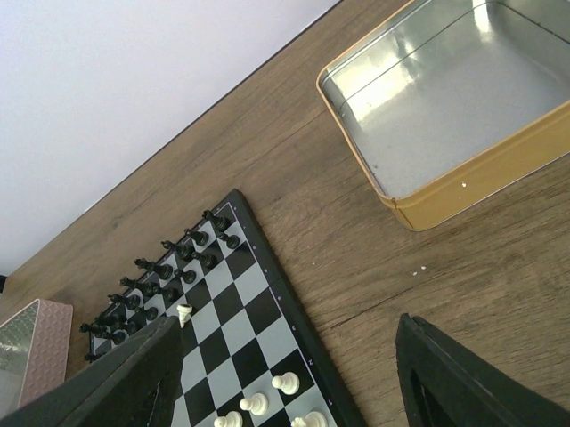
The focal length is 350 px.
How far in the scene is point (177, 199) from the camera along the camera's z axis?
1.652ft

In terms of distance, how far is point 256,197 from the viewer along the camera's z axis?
409 mm

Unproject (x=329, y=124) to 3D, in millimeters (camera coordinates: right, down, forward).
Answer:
(52, -101, 394)

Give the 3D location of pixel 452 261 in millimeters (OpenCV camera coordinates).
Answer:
(127, 36, 259)

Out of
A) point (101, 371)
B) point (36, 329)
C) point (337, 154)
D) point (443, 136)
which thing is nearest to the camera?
point (101, 371)

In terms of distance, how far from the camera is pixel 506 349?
8.61 inches

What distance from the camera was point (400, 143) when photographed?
331 millimetres

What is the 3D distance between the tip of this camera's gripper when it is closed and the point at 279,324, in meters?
0.215

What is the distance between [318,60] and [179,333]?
43.4 centimetres

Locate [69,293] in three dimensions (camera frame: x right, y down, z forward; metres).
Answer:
(-0.354, 0.132, 0.569)

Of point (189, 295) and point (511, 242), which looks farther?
point (189, 295)

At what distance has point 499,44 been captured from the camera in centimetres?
31.7

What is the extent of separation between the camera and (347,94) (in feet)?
1.222

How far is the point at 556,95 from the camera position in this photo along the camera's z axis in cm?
27.0

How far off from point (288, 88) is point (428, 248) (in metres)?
0.297

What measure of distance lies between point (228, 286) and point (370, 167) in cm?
18.4

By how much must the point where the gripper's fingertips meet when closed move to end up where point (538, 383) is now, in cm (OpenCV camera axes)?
(14.9, 6.7, 10.9)

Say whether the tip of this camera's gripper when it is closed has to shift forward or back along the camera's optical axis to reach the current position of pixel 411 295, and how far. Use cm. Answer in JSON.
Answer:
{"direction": "forward", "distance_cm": 17.0}

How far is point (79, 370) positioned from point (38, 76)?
418mm

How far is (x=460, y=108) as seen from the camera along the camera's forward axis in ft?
1.018

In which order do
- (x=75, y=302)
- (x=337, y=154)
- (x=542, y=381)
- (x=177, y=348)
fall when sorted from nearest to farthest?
(x=177, y=348), (x=542, y=381), (x=337, y=154), (x=75, y=302)

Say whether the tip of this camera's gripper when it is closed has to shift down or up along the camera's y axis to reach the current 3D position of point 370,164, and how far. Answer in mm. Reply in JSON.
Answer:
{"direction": "up", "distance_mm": 83}

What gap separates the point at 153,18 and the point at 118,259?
1.153 feet

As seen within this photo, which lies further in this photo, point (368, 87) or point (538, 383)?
point (368, 87)

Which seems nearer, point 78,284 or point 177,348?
point 177,348

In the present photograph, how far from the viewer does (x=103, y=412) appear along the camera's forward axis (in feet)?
0.200

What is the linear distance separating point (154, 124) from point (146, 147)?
5.2 centimetres
